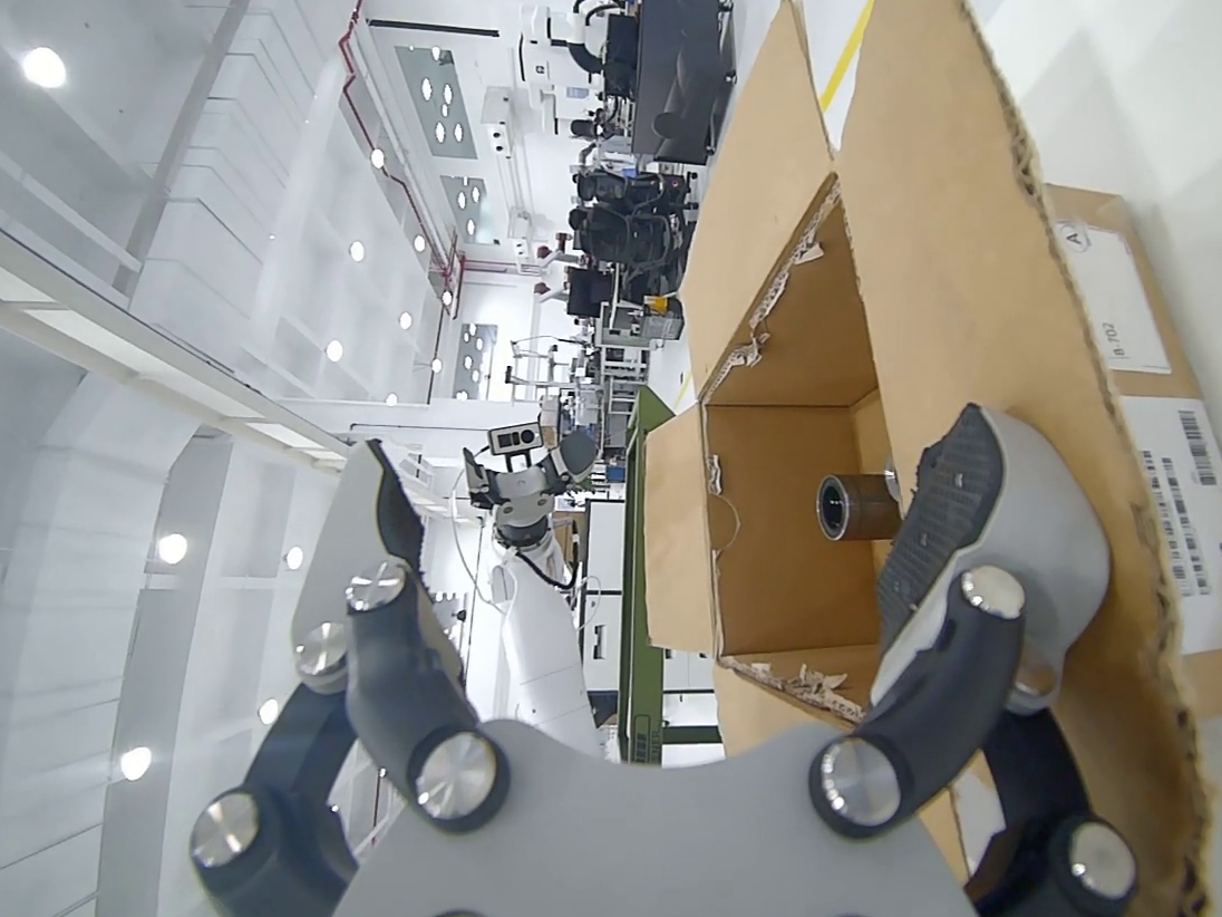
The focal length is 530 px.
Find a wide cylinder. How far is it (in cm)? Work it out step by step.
Location: (854, 505)
Edge pixels: (857, 476), (859, 539)
Size in pixels = sqrt((859 - 857)^2 + (539 - 476)^2) = 63 px
Real size ≈ 5.3 cm
Distance = focal length * real size / size in pixels = 530 * 5.3 / 63 = 44.6 cm
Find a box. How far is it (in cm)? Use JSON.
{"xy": [814, 358], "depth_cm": 41.4}
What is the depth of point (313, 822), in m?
0.064
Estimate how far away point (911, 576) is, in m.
0.087
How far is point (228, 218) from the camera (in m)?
4.388
